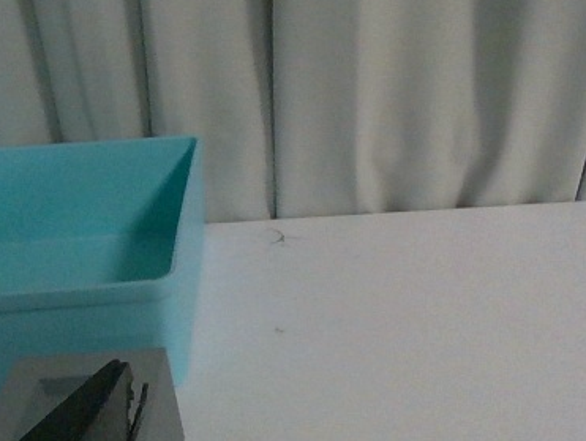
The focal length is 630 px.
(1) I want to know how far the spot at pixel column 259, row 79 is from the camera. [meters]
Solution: Around 0.577 m
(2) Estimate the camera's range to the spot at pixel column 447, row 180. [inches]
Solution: Around 25.4 in
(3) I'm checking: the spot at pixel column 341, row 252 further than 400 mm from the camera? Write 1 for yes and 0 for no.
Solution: 1
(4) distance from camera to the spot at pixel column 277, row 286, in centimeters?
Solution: Around 55.8 cm
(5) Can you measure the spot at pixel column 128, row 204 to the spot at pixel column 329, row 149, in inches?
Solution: Around 8.0 in
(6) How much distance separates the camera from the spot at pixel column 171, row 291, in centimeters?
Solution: Around 40.8 cm
